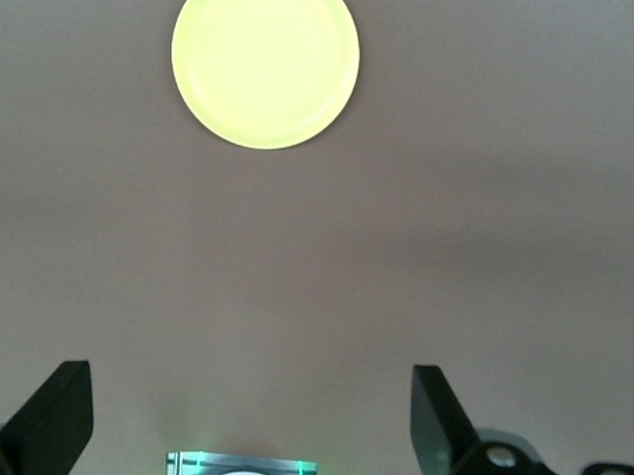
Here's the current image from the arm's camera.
[request] What is the current distance between the fingertips and the yellow plate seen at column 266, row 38? In m, please. Return JSON.
[reply] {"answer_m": 0.432}
